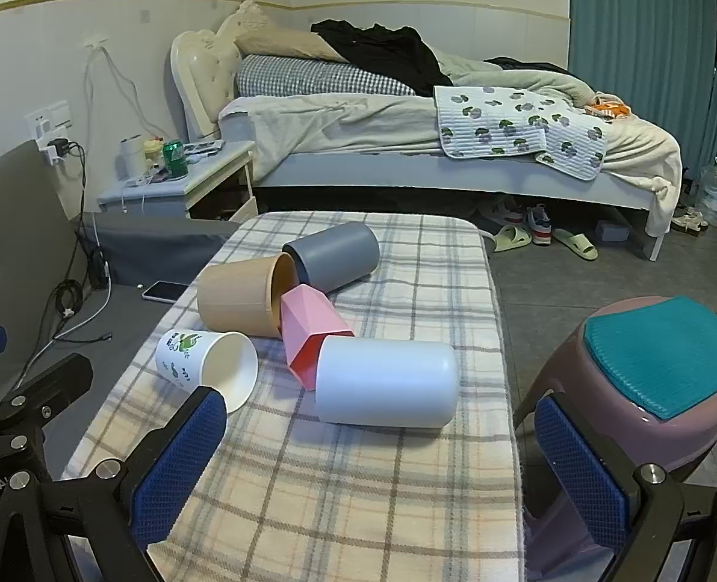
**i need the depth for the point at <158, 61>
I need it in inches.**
43.2 inches.

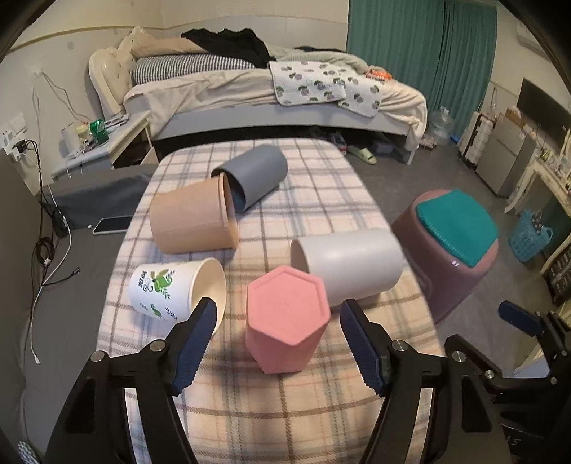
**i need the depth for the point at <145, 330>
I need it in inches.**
7.2 inches.

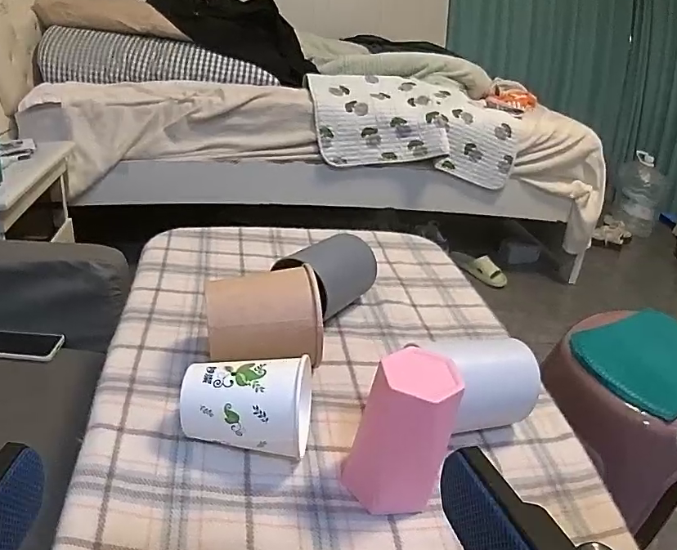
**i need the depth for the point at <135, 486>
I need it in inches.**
11.2 inches.

